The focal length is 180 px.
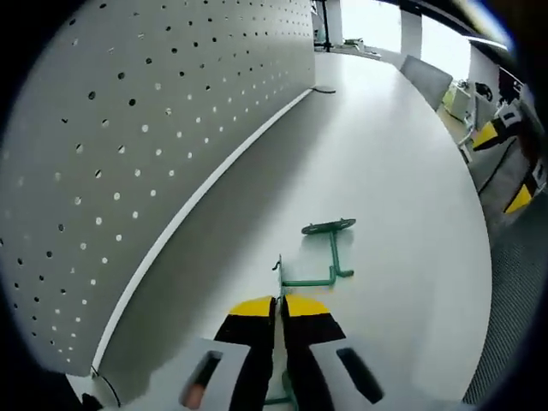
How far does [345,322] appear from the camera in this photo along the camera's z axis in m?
0.106

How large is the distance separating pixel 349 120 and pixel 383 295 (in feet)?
0.887

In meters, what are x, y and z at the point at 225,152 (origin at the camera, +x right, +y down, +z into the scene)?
(-0.061, -0.070, 0.206)

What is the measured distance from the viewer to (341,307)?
0.371 ft

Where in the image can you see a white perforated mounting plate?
[128,128]

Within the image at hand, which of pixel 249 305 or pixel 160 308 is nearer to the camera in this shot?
pixel 249 305

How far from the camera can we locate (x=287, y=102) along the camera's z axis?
29.1cm

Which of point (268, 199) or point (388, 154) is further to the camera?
point (388, 154)

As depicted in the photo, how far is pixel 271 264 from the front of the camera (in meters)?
0.140

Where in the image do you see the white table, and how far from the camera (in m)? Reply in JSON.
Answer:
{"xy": [402, 170], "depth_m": 0.184}

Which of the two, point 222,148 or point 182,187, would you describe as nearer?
point 182,187

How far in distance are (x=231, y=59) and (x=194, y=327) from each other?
0.264m

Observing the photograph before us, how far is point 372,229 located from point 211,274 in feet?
0.482

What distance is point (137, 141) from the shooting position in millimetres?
103

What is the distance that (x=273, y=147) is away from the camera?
23.0cm

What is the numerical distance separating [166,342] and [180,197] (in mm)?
141

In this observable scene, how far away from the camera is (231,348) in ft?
0.166

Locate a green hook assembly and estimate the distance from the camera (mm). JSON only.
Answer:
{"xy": [308, 282], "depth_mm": 128}

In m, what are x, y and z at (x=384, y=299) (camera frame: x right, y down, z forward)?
(0.084, 0.068, 0.110)

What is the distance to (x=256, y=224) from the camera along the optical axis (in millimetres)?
163
